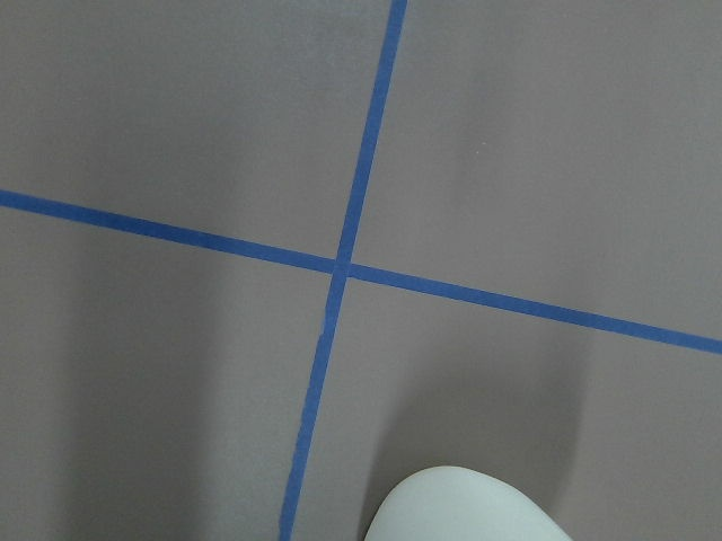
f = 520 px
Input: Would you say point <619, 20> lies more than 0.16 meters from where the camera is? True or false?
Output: True.
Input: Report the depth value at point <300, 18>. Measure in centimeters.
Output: 33.4 centimeters.
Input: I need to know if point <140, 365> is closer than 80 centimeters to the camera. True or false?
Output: True.
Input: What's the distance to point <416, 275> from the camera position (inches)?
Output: 14.0 inches.
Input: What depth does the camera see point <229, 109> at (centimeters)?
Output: 33.3 centimeters.
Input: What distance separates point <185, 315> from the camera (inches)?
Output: 13.3 inches.
